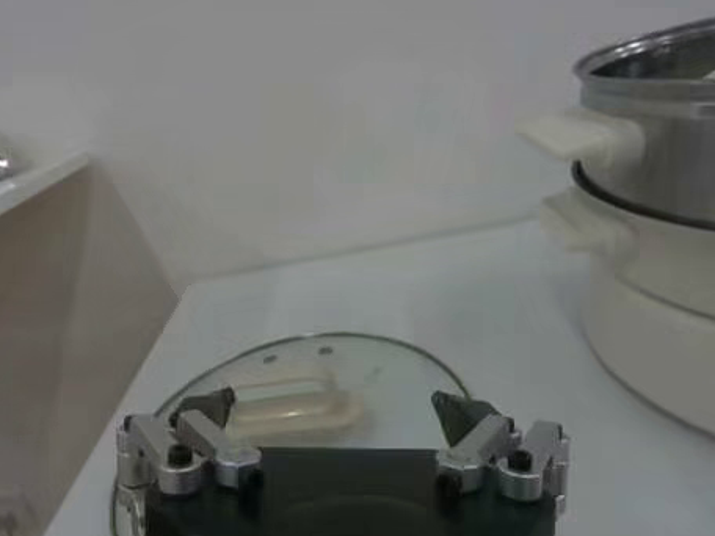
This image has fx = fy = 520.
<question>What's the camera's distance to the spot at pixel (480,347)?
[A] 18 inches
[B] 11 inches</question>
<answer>A</answer>
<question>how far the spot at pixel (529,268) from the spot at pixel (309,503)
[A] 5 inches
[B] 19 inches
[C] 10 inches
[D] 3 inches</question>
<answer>B</answer>
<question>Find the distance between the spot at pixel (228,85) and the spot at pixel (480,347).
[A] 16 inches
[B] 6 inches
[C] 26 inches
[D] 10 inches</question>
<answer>A</answer>
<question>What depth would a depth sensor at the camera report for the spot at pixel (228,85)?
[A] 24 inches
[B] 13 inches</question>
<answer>A</answer>
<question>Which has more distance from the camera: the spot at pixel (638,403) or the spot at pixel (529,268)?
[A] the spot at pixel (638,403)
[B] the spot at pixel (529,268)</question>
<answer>B</answer>
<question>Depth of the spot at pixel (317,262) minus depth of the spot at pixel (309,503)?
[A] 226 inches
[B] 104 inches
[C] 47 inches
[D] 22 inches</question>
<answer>D</answer>
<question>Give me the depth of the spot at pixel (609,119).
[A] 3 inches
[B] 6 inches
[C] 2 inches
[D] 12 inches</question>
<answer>D</answer>
